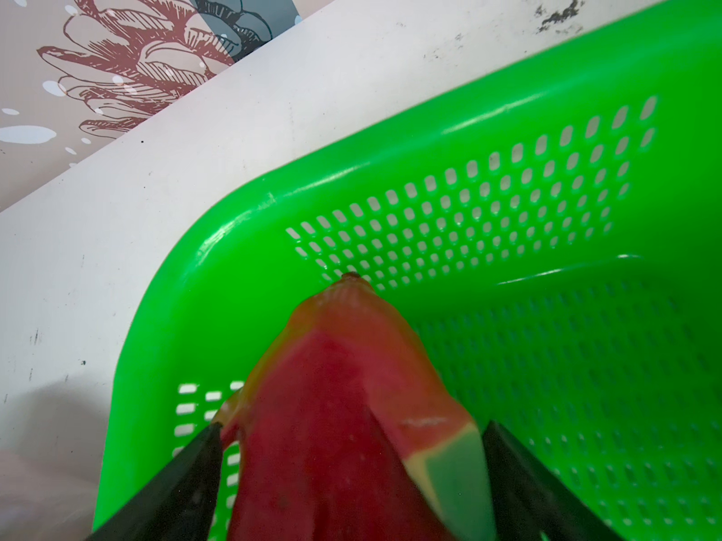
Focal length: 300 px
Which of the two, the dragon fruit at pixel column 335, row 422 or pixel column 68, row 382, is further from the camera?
Pixel column 68, row 382, it's more distant.

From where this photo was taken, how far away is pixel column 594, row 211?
Around 12.8cm.

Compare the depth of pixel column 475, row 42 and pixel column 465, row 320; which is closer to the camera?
Pixel column 465, row 320 sits closer.

